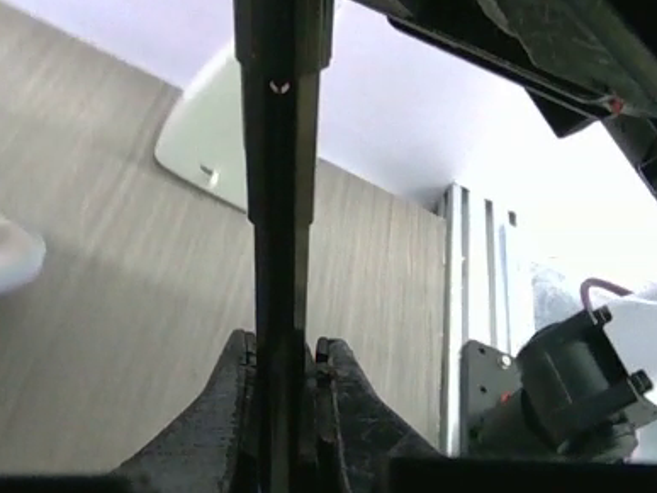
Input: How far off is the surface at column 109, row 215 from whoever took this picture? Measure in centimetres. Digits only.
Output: 53.8
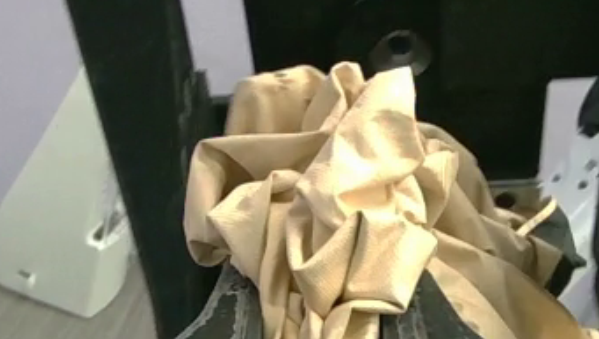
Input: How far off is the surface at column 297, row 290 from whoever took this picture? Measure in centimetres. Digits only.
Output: 11.3
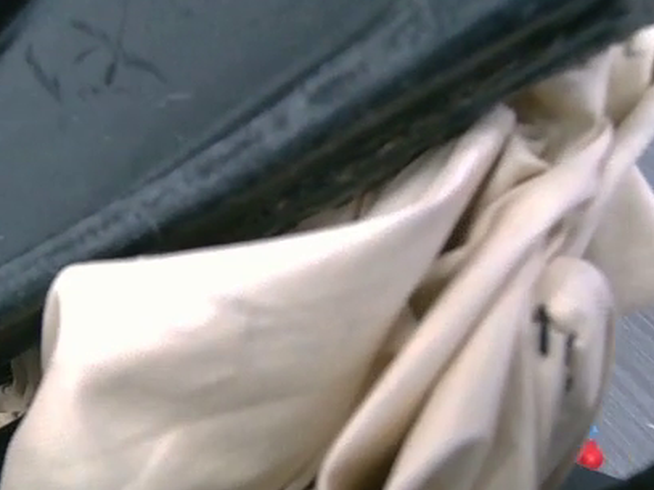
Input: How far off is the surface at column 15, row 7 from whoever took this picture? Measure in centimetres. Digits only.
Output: 5.4
